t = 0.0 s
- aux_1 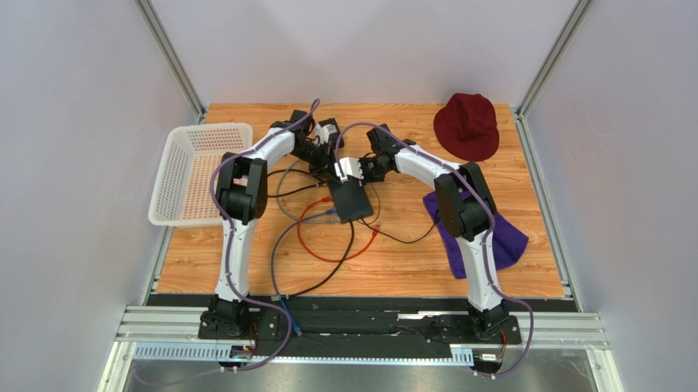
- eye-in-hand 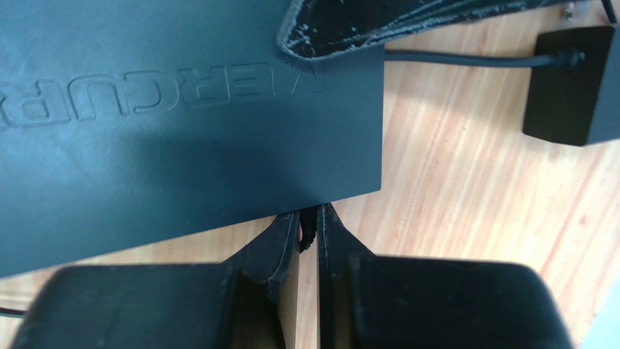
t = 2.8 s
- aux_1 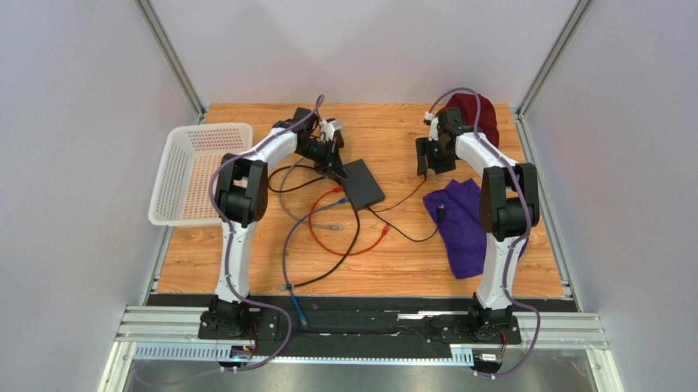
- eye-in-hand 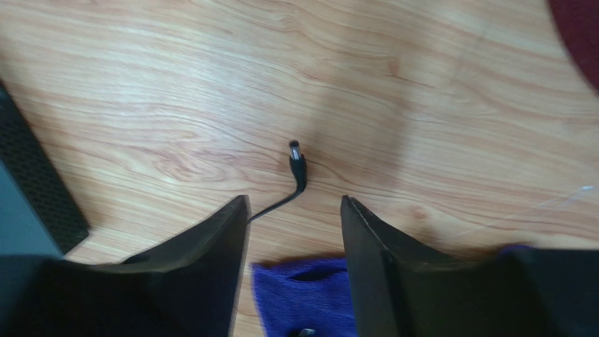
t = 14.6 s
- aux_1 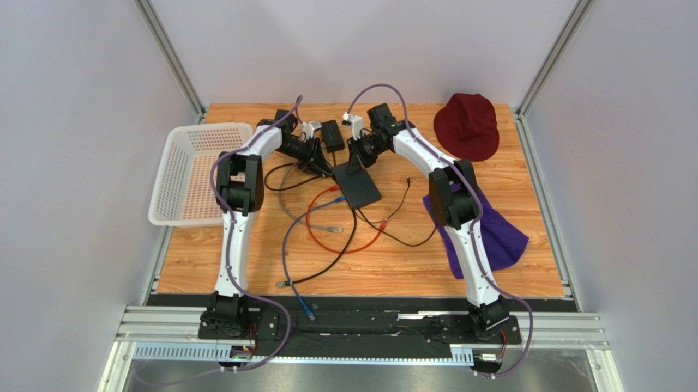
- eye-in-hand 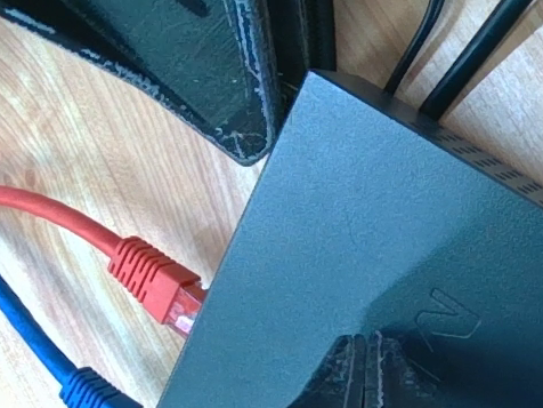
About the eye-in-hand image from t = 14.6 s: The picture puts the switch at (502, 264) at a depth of 13.2cm.
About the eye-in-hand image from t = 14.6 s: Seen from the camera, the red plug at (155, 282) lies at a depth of 18.3cm.
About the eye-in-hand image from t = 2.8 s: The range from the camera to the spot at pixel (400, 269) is 6.1cm.
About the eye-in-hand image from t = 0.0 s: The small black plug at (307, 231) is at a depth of 12.8cm.
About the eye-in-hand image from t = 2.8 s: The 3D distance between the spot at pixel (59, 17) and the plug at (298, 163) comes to 14.8cm.
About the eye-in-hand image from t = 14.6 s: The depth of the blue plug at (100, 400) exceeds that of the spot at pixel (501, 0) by 3.9cm.
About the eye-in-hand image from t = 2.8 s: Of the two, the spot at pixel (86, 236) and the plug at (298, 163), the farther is the spot at pixel (86, 236).
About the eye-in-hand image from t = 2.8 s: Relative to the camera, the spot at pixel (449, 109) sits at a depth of 14.7cm.
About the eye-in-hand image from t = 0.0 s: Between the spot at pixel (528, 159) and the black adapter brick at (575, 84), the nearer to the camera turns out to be the black adapter brick at (575, 84).
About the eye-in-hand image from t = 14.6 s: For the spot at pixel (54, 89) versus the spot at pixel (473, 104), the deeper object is the spot at pixel (54, 89).
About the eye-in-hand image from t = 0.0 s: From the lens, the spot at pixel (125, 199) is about 9.4cm away.
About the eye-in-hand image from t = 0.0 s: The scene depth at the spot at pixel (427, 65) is 15.5cm.
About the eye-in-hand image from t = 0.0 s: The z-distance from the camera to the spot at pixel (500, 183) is 19.9cm.
